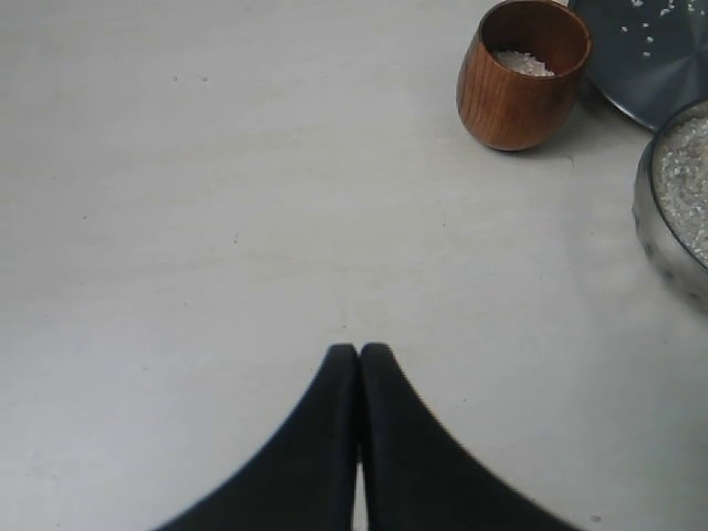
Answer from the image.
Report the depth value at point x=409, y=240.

34.6 cm

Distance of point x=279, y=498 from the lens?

6.4 cm

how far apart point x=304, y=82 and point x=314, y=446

36.0 cm

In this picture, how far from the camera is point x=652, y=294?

32.6 cm

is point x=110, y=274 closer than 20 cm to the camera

Nope

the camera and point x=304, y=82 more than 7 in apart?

Yep

